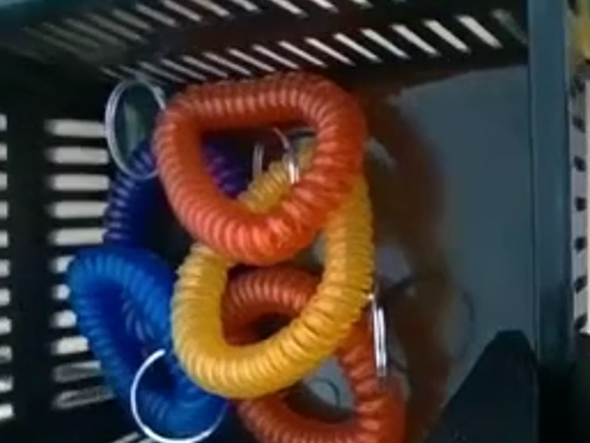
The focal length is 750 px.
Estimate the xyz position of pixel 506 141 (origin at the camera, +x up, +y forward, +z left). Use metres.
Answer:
(0.018, 0.159, -0.046)

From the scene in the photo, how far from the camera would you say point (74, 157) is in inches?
8.92

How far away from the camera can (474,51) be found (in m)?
0.156

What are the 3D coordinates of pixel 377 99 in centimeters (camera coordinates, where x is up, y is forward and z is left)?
(2.9, 18.0, -2.0)

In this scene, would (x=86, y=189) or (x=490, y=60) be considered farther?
(x=86, y=189)

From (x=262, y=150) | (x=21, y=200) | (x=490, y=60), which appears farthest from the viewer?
(x=21, y=200)

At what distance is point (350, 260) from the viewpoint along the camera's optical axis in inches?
6.24

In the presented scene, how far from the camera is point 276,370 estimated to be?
161 millimetres

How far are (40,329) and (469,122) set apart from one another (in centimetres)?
12.8

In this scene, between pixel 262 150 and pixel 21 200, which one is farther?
pixel 21 200

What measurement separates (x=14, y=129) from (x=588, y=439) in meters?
0.178

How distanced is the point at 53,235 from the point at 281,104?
0.085 m

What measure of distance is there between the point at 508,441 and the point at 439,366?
0.100 m

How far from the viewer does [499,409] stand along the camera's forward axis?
0.076 meters

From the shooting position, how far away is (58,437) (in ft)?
0.709

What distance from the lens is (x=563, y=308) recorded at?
0.091m

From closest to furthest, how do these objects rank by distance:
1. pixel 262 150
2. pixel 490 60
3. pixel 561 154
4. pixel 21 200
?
1. pixel 561 154
2. pixel 490 60
3. pixel 262 150
4. pixel 21 200

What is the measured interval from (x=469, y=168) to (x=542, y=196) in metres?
0.070

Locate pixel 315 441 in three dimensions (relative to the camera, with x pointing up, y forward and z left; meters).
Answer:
(-0.049, 0.170, -0.005)

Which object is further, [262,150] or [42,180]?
[42,180]

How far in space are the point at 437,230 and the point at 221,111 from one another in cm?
5.7

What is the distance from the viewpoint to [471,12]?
13.8cm

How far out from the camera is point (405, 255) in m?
0.174
